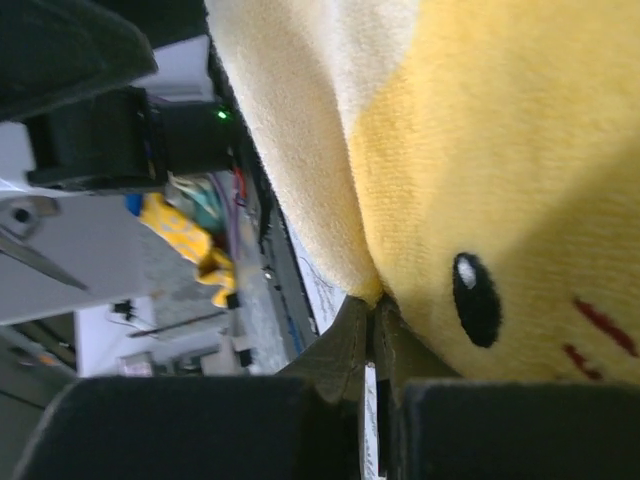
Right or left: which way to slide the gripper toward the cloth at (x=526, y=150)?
right
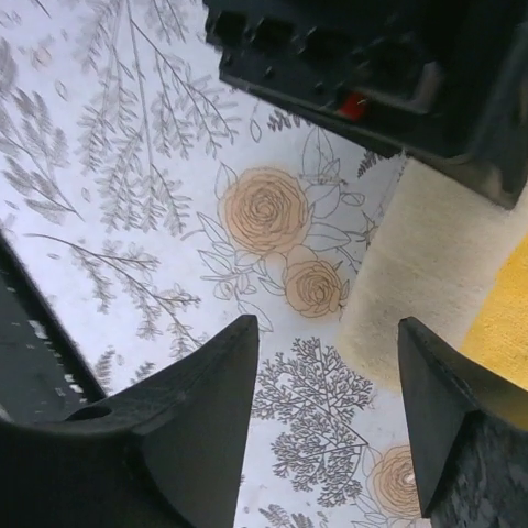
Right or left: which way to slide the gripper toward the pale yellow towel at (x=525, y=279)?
right
